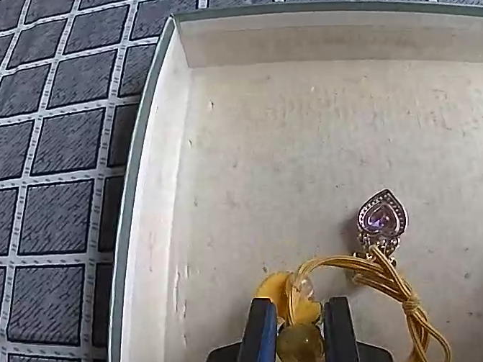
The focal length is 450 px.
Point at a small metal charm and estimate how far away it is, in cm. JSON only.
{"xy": [382, 220], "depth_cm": 15.8}
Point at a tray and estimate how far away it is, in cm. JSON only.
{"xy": [274, 116], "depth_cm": 18.9}
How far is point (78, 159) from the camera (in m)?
0.19
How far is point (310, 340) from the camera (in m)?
0.12
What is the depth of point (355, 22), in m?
0.18
